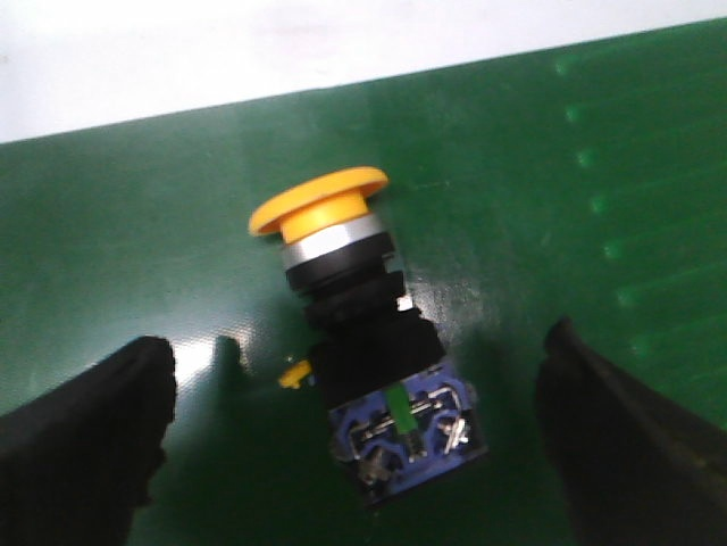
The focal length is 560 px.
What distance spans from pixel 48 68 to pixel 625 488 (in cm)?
25.3

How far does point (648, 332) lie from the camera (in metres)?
0.16

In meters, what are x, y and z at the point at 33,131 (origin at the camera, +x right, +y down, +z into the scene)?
(-0.136, -0.049, 0.232)

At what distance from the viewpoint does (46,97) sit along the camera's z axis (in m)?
0.23

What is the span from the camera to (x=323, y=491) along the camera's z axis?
15.0cm

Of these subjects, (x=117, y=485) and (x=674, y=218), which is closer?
(x=117, y=485)

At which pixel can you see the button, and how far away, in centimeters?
(361, 364), 14.2 centimeters

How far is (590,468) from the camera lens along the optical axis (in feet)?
0.32

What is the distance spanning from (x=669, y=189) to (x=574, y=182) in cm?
2.9

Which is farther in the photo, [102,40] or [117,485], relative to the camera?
[102,40]

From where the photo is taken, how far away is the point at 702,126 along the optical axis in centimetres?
17.0

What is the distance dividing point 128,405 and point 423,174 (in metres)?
0.10

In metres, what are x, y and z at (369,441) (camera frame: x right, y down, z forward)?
(0.001, 0.049, 0.144)

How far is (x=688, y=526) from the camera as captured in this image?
0.07 m

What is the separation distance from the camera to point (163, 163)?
0.526 ft

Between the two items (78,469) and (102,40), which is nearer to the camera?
(78,469)

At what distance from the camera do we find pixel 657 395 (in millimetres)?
91
